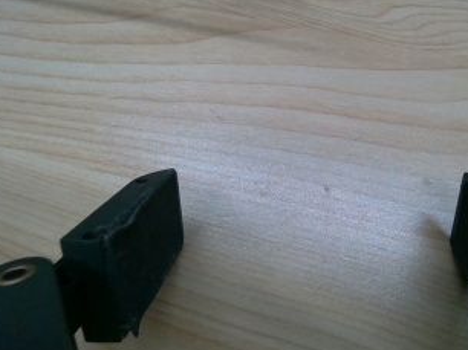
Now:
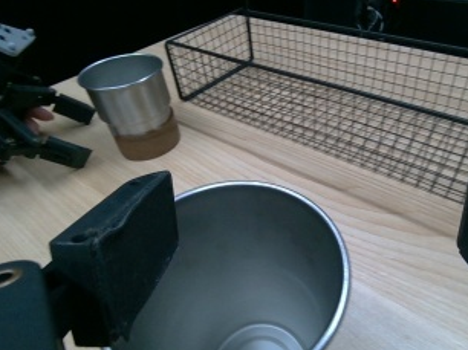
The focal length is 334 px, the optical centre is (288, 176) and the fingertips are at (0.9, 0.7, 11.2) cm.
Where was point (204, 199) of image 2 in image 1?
out of view
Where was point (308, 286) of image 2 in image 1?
out of view
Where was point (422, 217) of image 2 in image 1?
[185, 13]
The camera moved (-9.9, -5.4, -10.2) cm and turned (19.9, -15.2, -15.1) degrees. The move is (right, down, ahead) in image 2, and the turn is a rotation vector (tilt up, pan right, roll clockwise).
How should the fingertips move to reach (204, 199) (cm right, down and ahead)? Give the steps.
In image 1: out of view, so can't triangulate
Depth ~ 14.9 cm
Right of the camera = (x - centre x) * depth / focal length = (204 - 288) * 14.9 / 334 = -3.7 cm
Down from the camera = (y - centre y) * depth / focal length = (199 - 176) * 14.9 / 334 = 1.0 cm
Offset = (right, down, depth) - fingertips = (-3.7, 1.0, 14.9) - (0.9, 0.7, 11.2) = (-4.6, 0.3, 3.7) cm
Would the fingertips close on that exact spot? no
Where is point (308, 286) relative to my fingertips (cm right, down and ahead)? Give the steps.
In image 1: out of view, so can't triangulate
Depth ~ 16.8 cm
Right of the camera = (x - centre x) * depth / focal length = (308 - 288) * 16.8 / 334 = 1.0 cm
Down from the camera = (y - centre y) * depth / focal length = (286 - 176) * 16.8 / 334 = 5.5 cm
Offset = (right, down, depth) - fingertips = (1.0, 5.5, 16.8) - (0.9, 0.7, 11.2) = (0.1, 4.8, 5.6) cm
Would the fingertips close on that exact spot? no
